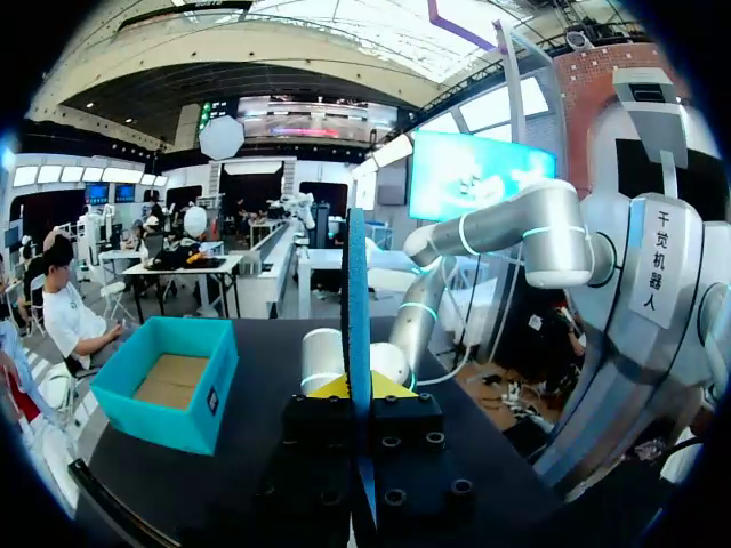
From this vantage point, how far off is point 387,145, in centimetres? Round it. 563 cm
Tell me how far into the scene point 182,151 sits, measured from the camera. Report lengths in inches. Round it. 181 in
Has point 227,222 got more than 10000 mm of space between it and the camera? No
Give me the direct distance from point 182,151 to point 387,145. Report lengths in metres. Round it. 5.78 m
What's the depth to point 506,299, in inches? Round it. 65 in
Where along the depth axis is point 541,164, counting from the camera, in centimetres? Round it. 116 cm
